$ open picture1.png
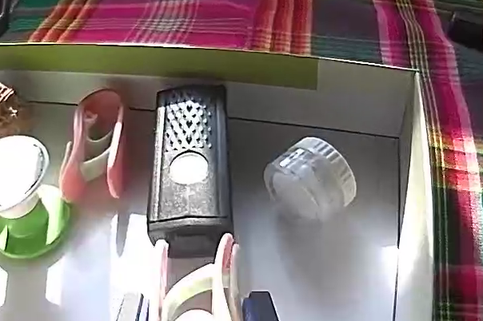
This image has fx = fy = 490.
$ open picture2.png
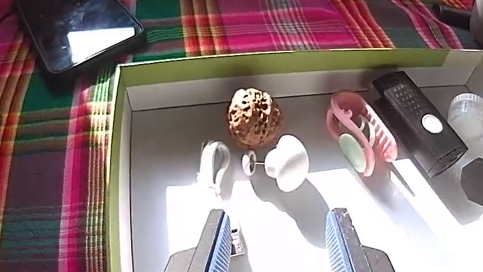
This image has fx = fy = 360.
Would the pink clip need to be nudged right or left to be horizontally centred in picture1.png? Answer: right
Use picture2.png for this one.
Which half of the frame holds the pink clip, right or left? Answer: right
